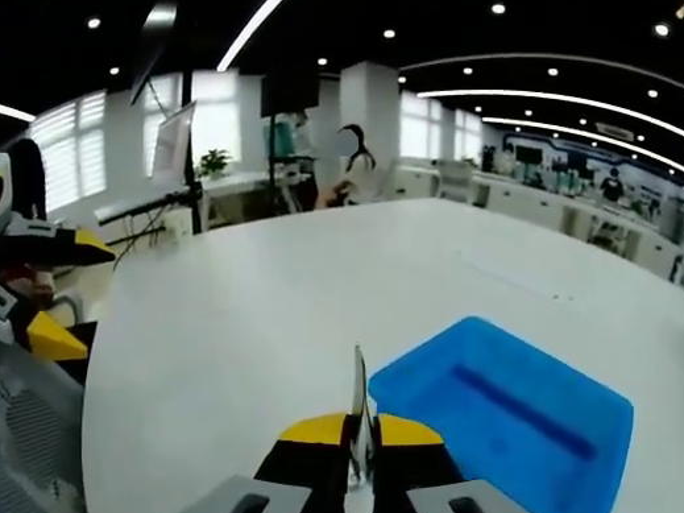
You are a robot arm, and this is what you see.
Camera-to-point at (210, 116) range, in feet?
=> About 12.2 feet.
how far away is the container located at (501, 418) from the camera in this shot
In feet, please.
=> Maybe 0.5 feet.
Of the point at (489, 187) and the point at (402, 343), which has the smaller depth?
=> The point at (402, 343) sits closer.
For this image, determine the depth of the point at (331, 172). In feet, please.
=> 15.7 feet or so.
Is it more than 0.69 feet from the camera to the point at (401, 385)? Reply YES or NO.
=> NO
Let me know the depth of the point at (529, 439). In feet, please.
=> About 0.5 feet from the camera.
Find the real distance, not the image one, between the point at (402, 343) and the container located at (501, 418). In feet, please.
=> roughly 0.4 feet
